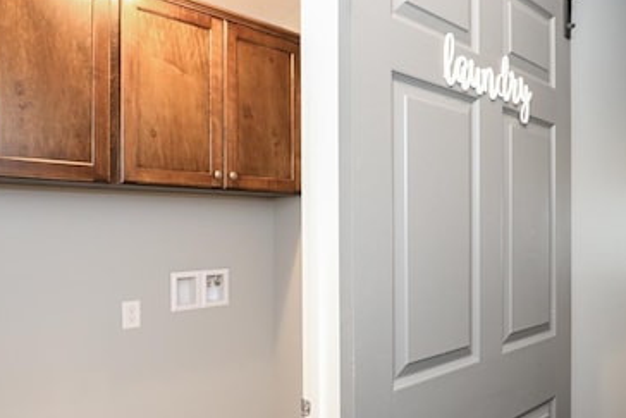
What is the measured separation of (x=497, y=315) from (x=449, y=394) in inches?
10.5

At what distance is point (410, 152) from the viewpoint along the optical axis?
106cm

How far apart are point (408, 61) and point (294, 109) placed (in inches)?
62.5

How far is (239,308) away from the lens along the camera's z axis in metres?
2.77

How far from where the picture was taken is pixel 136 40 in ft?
7.04

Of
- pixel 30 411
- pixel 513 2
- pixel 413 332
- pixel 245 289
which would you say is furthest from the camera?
pixel 245 289

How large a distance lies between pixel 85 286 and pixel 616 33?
2565mm

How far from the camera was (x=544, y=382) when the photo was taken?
1.41 metres

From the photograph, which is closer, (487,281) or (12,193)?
(487,281)

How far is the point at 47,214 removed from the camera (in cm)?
223

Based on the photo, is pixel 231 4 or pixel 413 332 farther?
pixel 231 4

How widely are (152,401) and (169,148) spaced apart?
1.25 metres

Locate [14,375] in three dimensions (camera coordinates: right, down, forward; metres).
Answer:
(-1.22, 0.70, 2.12)

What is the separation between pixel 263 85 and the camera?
252 centimetres

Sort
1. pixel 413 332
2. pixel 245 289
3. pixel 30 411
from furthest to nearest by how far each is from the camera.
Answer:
pixel 245 289 > pixel 30 411 > pixel 413 332

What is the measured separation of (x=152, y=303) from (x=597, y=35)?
2308mm

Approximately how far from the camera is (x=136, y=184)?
84.7 inches

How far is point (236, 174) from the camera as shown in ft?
7.85

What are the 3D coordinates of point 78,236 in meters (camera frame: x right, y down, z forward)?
(-1.04, 0.13, 2.30)

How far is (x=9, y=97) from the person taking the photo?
1.86m

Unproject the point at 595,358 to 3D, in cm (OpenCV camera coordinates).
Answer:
(110, 58, 176)

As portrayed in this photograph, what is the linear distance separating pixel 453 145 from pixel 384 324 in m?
0.46
